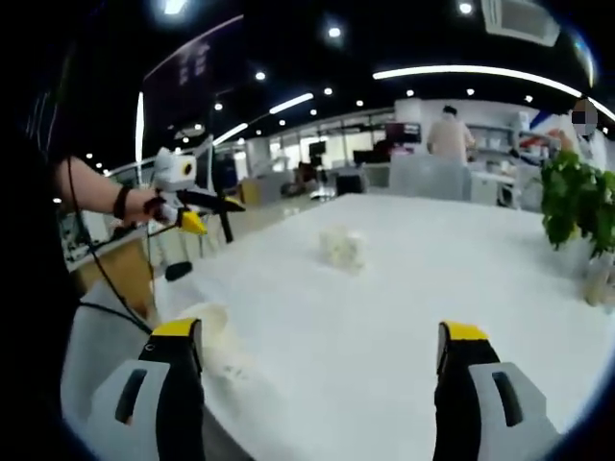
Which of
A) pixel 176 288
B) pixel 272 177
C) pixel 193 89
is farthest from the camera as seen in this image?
pixel 272 177

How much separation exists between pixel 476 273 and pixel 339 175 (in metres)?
4.422

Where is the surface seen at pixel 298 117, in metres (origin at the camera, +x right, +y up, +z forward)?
(-0.537, 3.341, 5.180)

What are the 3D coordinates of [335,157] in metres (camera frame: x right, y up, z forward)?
(0.532, 2.175, 5.486)

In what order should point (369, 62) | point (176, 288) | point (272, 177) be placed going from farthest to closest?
1. point (272, 177)
2. point (369, 62)
3. point (176, 288)

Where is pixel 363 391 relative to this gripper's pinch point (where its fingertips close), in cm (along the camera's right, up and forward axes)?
(4.2, -12.6, 5.1)

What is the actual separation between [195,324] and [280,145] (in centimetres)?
596.0

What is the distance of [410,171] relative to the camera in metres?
1.052

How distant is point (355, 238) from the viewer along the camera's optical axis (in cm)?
40.0

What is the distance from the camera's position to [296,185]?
5.303m

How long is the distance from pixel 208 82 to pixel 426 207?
1.037 metres

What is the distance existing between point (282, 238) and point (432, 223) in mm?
536

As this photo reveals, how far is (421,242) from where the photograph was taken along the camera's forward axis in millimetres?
522

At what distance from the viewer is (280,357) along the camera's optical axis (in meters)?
0.242

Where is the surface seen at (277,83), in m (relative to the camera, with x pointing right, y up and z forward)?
(-0.801, 3.033, 3.229)

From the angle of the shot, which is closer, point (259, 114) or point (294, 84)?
point (294, 84)

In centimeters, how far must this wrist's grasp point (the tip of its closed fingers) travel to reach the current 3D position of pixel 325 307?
22.3

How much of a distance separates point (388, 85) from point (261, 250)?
4.811m

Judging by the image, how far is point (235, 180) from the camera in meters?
5.346

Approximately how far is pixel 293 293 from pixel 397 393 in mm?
269

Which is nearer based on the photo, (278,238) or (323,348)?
(323,348)

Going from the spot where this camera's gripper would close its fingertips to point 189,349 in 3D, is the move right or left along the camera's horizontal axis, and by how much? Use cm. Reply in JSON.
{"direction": "left", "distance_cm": 6.7}

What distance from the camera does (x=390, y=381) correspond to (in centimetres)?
18.4

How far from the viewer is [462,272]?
1.165ft

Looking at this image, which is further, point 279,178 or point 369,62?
point 279,178

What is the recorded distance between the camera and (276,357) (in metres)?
0.242

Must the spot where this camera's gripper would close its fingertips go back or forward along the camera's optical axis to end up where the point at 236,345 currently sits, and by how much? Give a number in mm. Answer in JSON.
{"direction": "forward", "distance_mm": 58}
